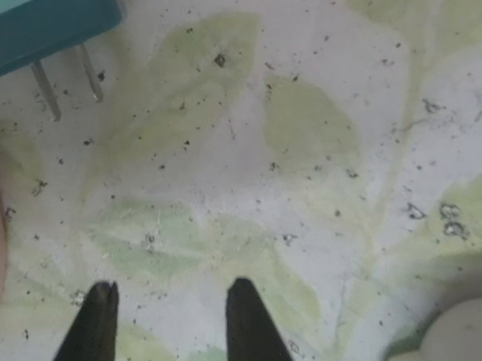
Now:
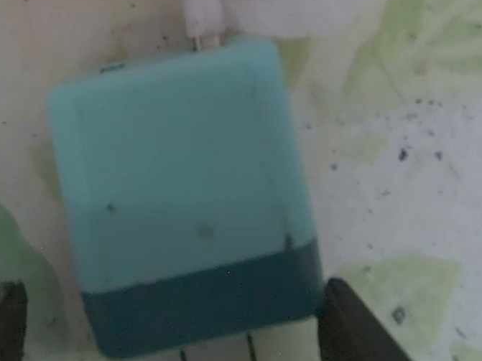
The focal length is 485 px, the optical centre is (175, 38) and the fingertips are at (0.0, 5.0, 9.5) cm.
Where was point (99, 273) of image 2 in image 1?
out of view
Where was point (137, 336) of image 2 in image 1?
out of view
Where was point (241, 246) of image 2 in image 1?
out of view
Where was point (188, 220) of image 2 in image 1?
out of view
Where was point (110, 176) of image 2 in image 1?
out of view
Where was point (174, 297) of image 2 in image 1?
[12, 27]
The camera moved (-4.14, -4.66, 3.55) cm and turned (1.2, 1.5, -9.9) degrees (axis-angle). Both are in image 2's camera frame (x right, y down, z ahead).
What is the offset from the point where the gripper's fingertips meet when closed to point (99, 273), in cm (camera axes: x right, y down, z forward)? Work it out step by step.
Match in image 1: out of view, so can't triangulate
Estimated depth ≈ 7.9 cm
Right of the camera ≈ -1.2 cm
Down from the camera ≈ 3.6 cm
From the fingertips = (right, down, depth) - fingertips = (-1.2, 3.6, 7.9) - (0.0, 5.0, 9.5) = (-1.2, -1.4, -1.6) cm
Would closing now pinch that exact spot? no
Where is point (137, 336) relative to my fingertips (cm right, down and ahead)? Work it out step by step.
Match in image 1: out of view, so can't triangulate
Estimated depth ≈ 8.0 cm
Right of the camera ≈ -0.6 cm
Down from the camera ≈ 4.6 cm
From the fingertips = (right, down, depth) - fingertips = (-0.6, 4.6, 8.0) - (0.0, 5.0, 9.5) = (-0.6, -0.4, -1.5) cm
Would closing now pinch that exact spot? maybe
